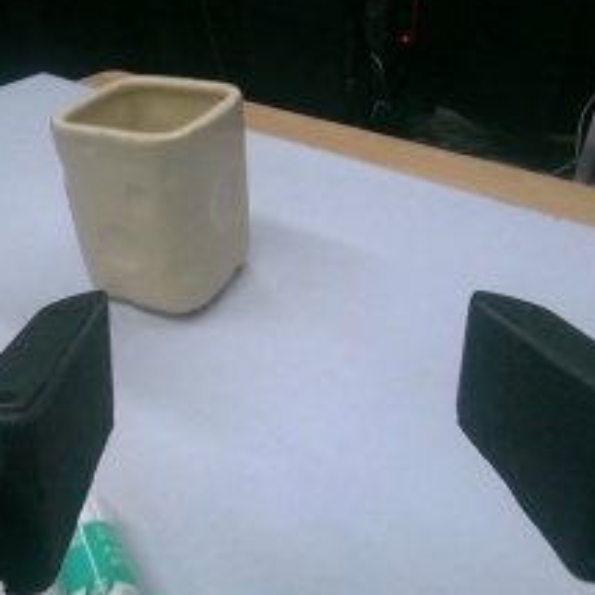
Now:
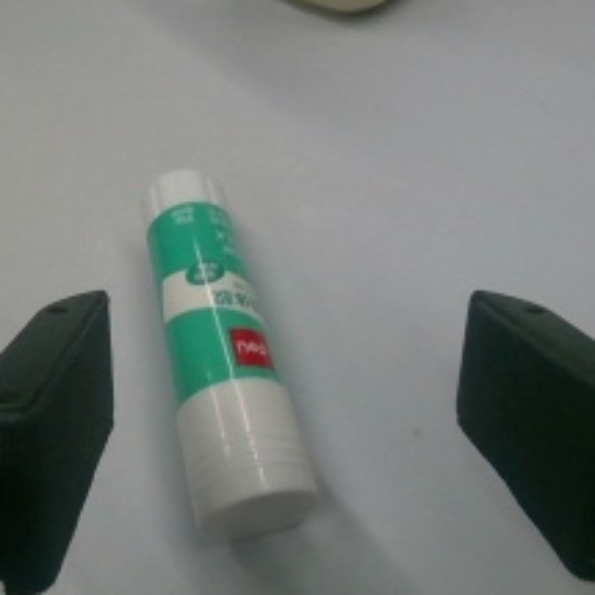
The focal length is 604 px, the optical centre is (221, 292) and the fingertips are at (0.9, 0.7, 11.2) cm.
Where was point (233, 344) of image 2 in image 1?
out of view
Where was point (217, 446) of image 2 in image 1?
out of view
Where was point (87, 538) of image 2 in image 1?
out of view
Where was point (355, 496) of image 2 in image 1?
out of view
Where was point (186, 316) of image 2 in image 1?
out of view
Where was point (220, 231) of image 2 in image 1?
[107, 545]
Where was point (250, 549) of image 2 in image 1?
out of view
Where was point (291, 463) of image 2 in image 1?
out of view
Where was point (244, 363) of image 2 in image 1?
out of view
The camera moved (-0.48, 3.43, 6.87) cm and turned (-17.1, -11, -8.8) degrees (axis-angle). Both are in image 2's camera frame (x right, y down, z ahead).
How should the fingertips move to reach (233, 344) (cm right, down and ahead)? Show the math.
In image 1: out of view, so can't triangulate
Estimated depth ≈ 13.5 cm
Right of the camera = (x - centre x) * depth / focal length = (233 - 221) * 13.5 / 604 = 0.3 cm
Down from the camera = (y - centre y) * depth / focal length = (344 - 292) * 13.5 / 604 = 1.2 cm
Offset = (right, down, depth) - fingertips = (0.3, 1.2, 13.5) - (0.9, 0.7, 11.2) = (-0.6, 0.5, 2.3) cm
Between the fingers? no
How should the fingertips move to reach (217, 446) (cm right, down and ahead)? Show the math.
In image 1: out of view, so can't triangulate
Estimated depth ≈ 12.2 cm
Right of the camera = (x - centre x) * depth / focal length = (217 - 221) * 12.2 / 604 = -0.1 cm
Down from the camera = (y - centre y) * depth / focal length = (446 - 292) * 12.2 / 604 = 3.1 cm
Offset = (right, down, depth) - fingertips = (-0.1, 3.1, 12.2) - (0.9, 0.7, 11.2) = (-1.0, 2.4, 1.0) cm
Between the fingers? no
